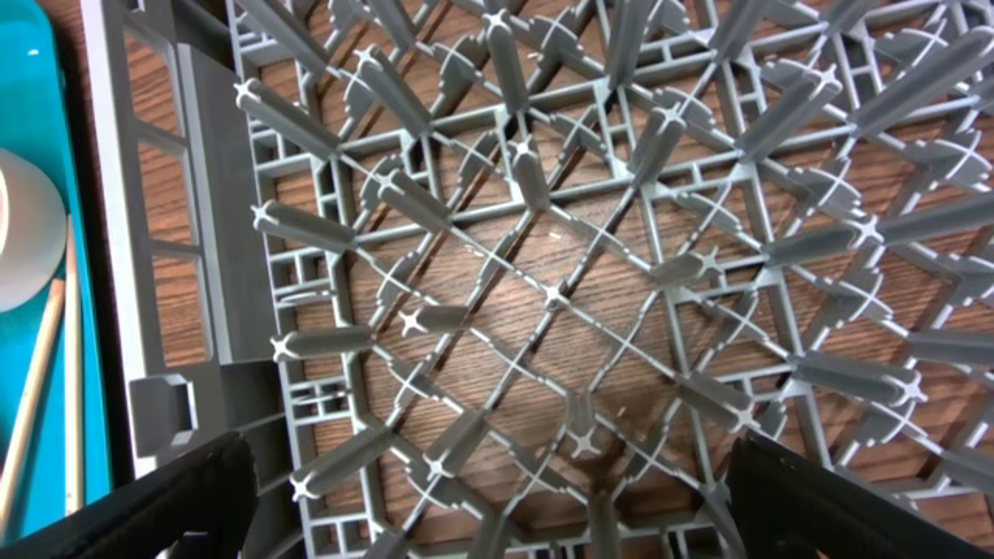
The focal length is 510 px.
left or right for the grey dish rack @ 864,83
right

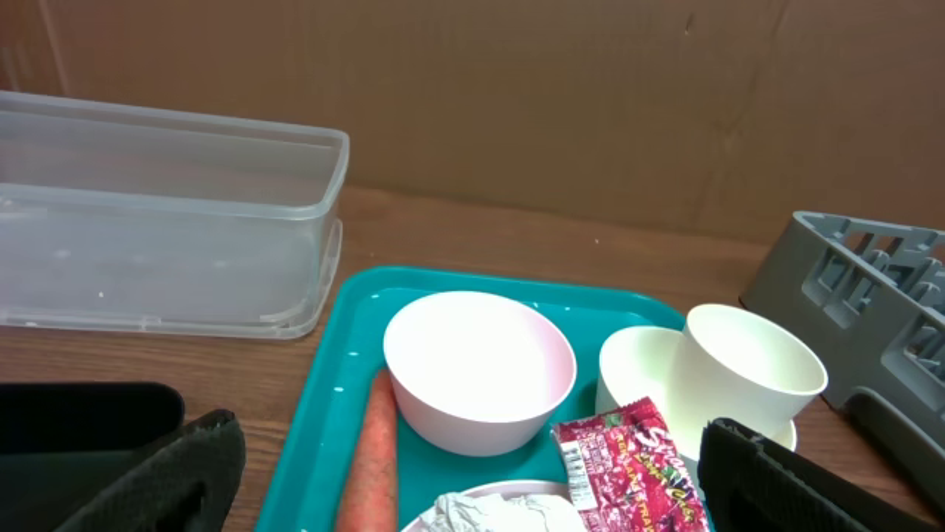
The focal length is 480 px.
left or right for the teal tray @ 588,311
right

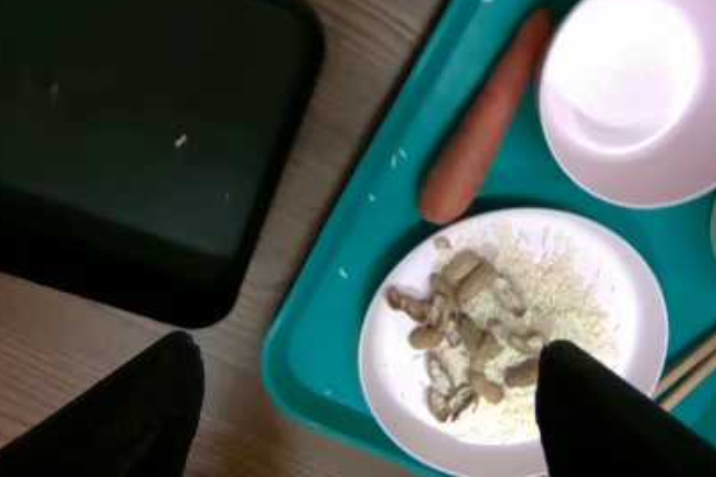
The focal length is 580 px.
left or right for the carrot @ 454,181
right

